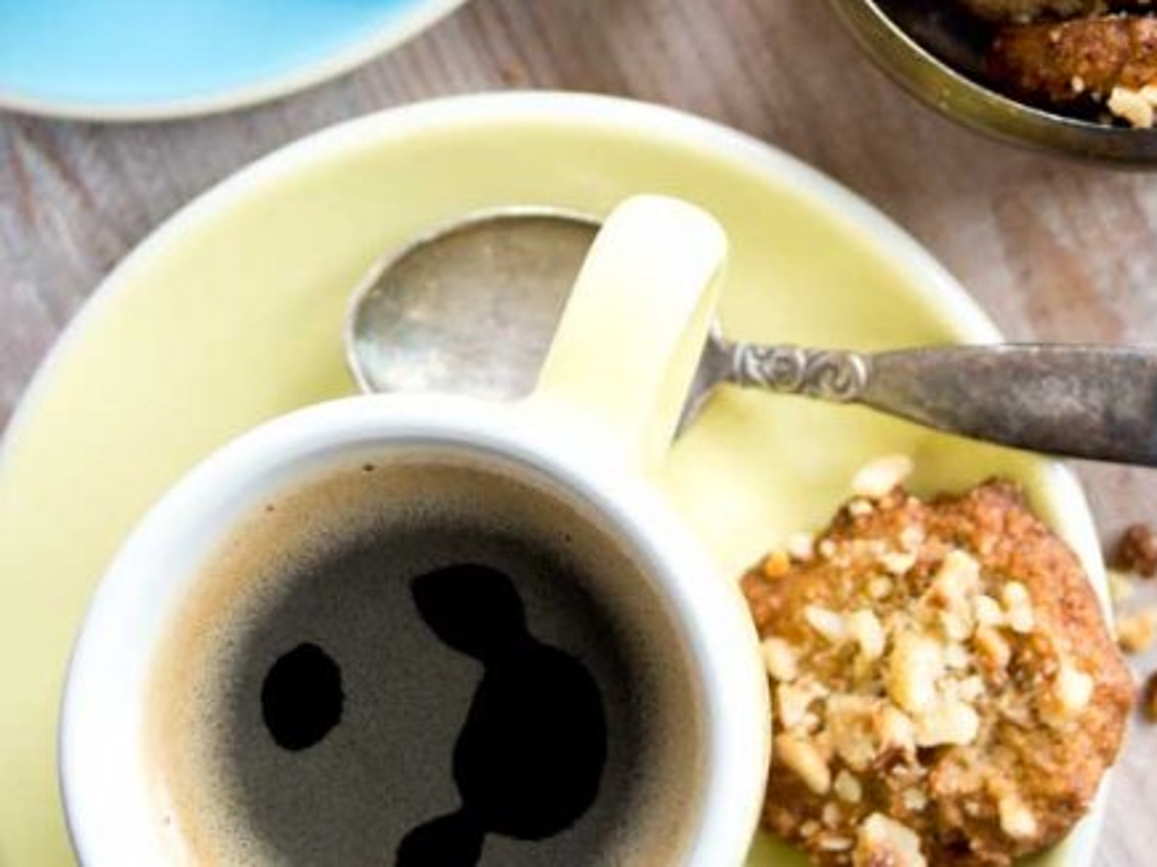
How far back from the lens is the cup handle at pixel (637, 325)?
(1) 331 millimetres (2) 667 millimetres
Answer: 1
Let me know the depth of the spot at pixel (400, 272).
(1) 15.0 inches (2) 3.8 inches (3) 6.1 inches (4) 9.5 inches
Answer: 1
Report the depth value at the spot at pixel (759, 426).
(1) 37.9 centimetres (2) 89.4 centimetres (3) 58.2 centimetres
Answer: 1
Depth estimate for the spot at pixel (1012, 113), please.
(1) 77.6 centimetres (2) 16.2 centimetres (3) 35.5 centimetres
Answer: 3
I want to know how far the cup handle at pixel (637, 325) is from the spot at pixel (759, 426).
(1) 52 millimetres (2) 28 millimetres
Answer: 1
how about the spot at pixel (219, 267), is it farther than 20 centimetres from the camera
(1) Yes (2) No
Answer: 1
